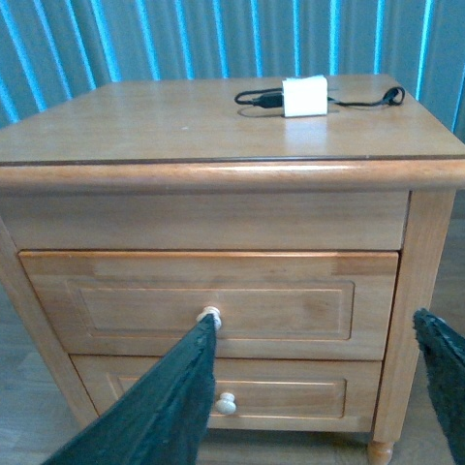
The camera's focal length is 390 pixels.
<question>how far ahead of the gripper tips is the round wooden knob at [225, 406] along its axis
1. 231 millimeters
2. 409 millimeters
3. 725 millimeters
4. 131 millimeters</question>
<answer>1</answer>
<question>Relative to the hand, does the round wooden knob at [225, 406] fall on the left or right?
1. right
2. left</question>
<answer>2</answer>
<question>How far away from the viewer does the drawer at [292, 304] sit?
1. 393 millimeters
2. 1516 millimeters
3. 772 millimeters</question>
<answer>1</answer>
<question>Up or down from the gripper's aim in the wrist cam: how far to the round wooden knob at [225, 406]?
1. up by 350 millimeters
2. down by 350 millimeters</question>
<answer>2</answer>
